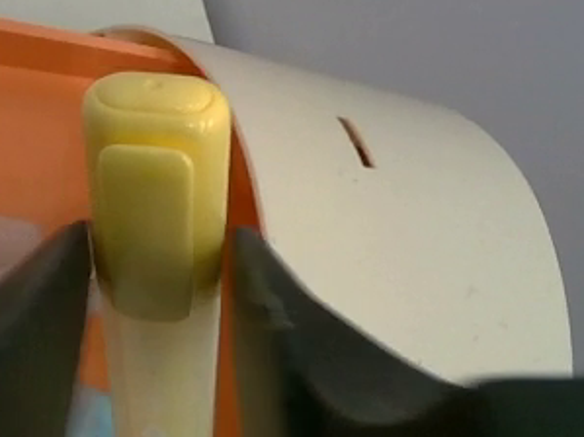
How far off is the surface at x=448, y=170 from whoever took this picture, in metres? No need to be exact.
Maybe 0.30 metres.
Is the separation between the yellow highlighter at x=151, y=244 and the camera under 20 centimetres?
Yes.
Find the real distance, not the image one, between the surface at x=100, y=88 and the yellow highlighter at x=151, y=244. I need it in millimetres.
Close to 29 millimetres.
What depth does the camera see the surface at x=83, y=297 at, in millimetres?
Around 141 millimetres.
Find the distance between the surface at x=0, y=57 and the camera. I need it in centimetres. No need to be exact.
Roughly 23 centimetres from the viewpoint.
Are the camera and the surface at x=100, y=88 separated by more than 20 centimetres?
No.
